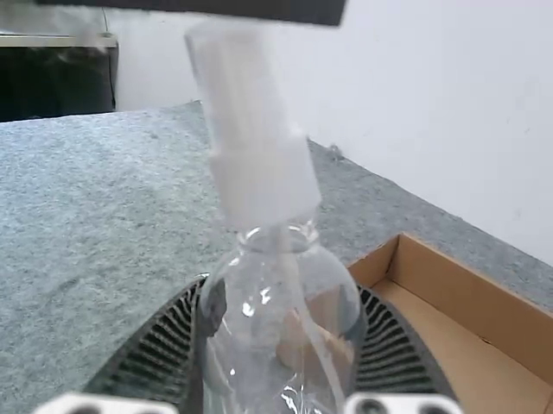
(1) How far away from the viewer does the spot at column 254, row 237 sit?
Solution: about 9.3 centimeters
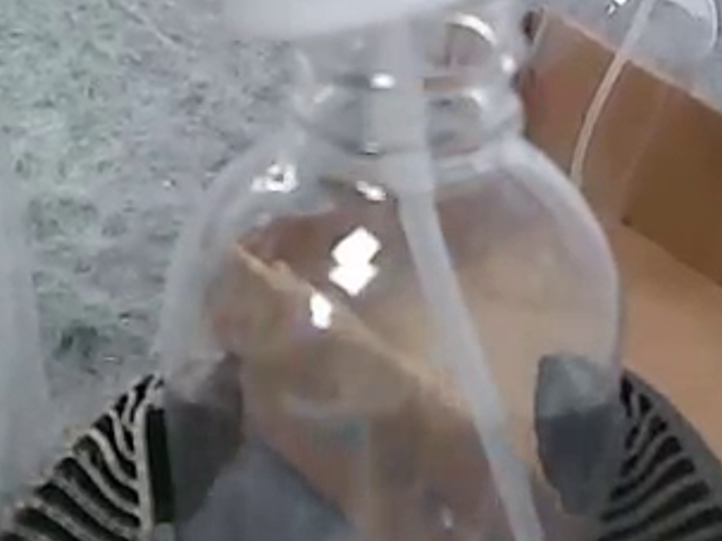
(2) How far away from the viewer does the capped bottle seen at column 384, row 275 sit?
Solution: about 9.6 centimeters
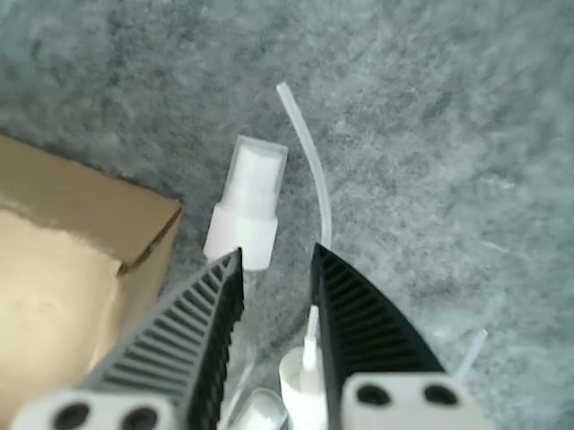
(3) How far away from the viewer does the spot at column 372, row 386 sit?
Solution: about 7.7 centimeters
